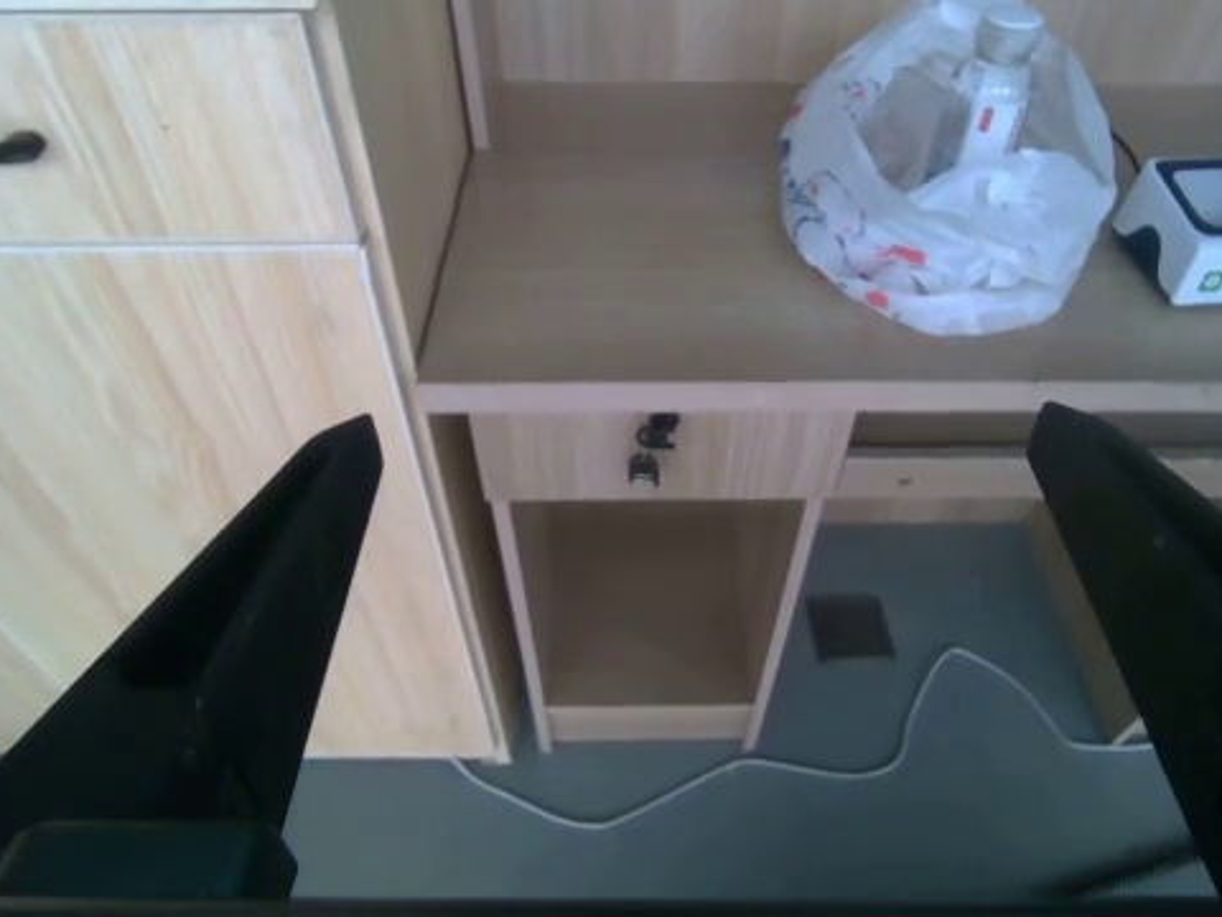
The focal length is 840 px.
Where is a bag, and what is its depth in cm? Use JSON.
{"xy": [961, 250], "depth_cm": 51.3}
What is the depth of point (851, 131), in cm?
53.7
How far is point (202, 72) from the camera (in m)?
0.372
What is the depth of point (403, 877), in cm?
89.8
